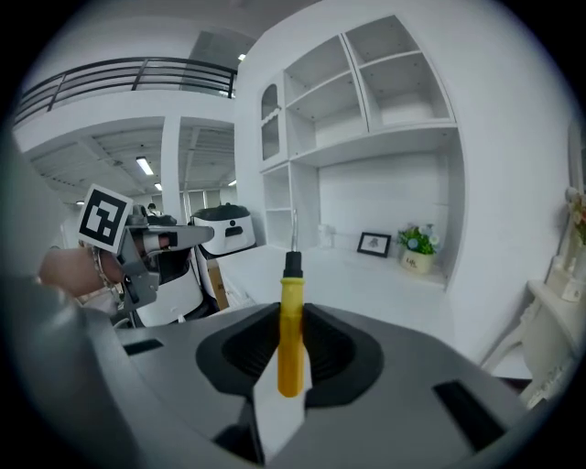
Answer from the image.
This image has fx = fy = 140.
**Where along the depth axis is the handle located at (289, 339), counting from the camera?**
Roughly 9.4 cm.

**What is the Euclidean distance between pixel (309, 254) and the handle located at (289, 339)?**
They're about 65.8 cm apart.

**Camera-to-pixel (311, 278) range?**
49.2 cm or so.

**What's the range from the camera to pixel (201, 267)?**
Roughly 111.8 cm from the viewpoint.

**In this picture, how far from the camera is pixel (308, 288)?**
Somewhere near 43.7 cm.

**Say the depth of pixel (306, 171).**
About 74.8 cm.

